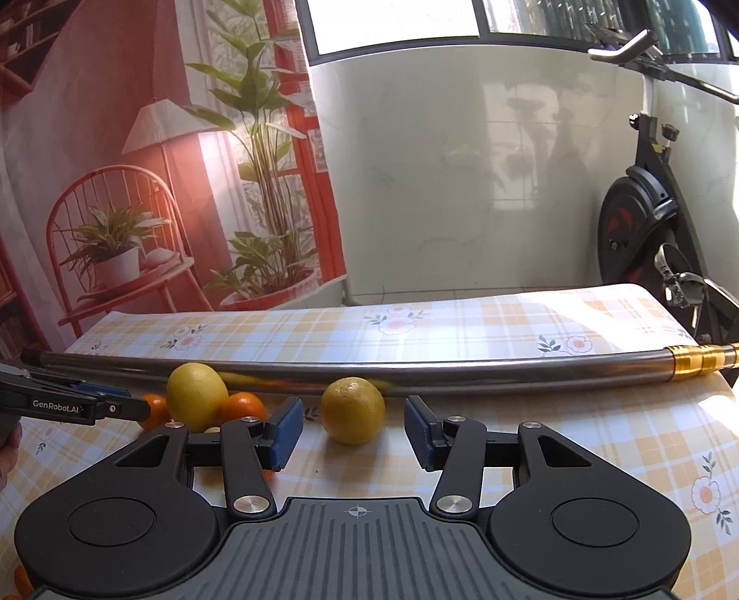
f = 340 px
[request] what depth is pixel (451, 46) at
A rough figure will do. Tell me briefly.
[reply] Approximately 936mm.
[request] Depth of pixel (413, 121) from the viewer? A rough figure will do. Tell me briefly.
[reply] Close to 1122mm.
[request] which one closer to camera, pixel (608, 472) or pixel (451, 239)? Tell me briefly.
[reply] pixel (608, 472)
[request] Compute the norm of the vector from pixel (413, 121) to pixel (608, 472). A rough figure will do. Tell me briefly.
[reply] About 1338mm apart.
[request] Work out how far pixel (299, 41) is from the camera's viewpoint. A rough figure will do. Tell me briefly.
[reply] 852mm or so.
